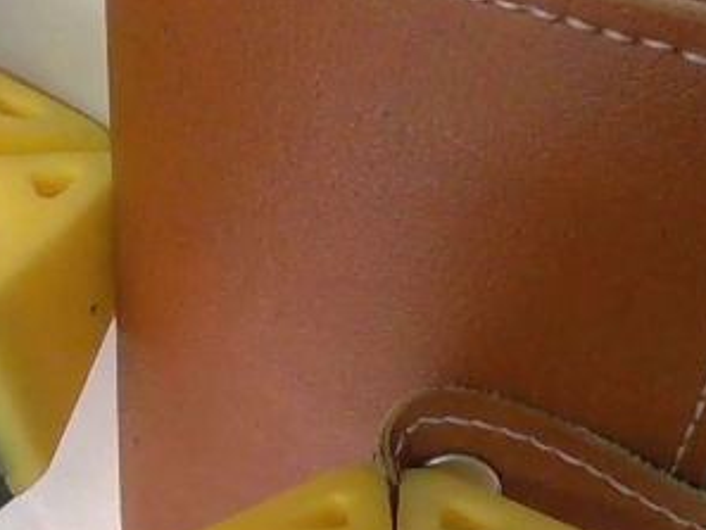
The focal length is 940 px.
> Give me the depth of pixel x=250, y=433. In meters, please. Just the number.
0.114
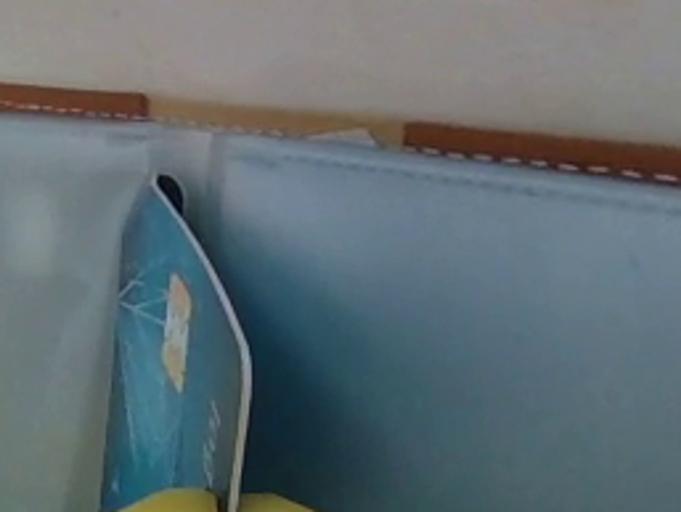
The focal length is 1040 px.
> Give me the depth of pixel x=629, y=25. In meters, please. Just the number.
0.097
